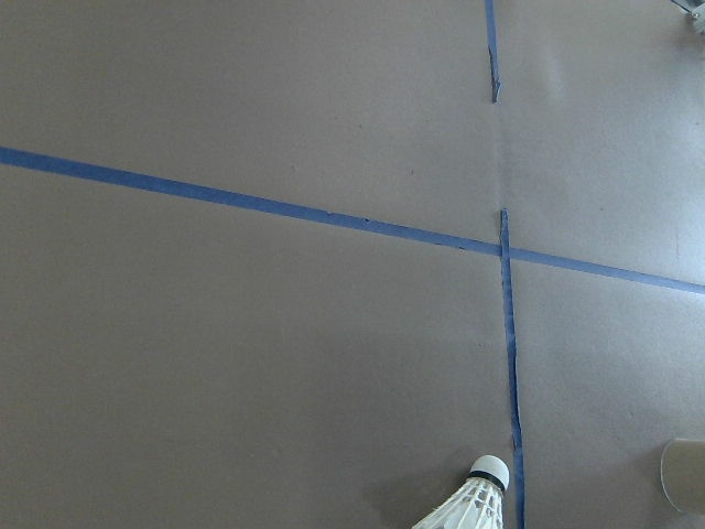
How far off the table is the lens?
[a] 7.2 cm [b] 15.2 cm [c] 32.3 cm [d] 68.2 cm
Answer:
c
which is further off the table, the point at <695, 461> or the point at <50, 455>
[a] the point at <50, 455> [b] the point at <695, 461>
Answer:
b
